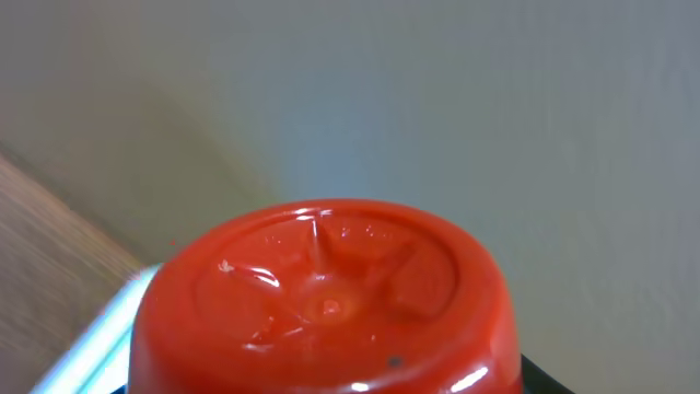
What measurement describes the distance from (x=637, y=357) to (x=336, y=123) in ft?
0.71

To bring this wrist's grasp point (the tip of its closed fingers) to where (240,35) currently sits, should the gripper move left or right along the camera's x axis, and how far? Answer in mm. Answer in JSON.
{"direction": "left", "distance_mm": 44}

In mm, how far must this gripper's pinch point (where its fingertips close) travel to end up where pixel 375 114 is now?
93

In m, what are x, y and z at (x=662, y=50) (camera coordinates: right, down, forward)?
(0.111, -0.051, 0.124)

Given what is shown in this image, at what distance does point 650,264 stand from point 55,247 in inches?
12.73

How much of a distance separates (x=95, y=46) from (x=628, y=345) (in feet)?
1.04

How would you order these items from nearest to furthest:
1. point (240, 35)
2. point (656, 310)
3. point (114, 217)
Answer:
point (240, 35) → point (656, 310) → point (114, 217)

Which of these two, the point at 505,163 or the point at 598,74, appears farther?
the point at 505,163

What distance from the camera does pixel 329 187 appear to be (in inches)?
7.04

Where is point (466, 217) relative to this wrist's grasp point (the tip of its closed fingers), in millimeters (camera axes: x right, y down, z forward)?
(59, -24, 79)

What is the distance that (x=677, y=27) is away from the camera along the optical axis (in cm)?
12.0

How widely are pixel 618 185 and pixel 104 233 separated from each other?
28.5 centimetres

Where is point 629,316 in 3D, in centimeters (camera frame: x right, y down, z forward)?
(15.1, 6.5, 18.7)

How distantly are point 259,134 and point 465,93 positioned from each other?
0.310ft

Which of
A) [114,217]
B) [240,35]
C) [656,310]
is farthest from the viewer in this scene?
[114,217]

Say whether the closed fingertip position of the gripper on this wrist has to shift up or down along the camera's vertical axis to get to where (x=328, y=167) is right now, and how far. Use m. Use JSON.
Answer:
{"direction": "up", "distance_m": 0.048}

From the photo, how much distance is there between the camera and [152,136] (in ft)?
0.60

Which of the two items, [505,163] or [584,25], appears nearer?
[584,25]

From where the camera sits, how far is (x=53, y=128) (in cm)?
19.1

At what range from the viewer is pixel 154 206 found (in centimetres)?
20.7

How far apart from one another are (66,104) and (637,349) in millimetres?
337

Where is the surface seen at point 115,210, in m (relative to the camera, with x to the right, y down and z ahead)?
(-0.141, 0.009, 0.214)

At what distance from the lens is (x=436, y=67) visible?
0.14 m

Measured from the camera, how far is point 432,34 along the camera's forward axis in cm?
13.5

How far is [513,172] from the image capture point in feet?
0.52

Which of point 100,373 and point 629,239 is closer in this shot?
point 100,373

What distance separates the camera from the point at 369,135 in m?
0.16
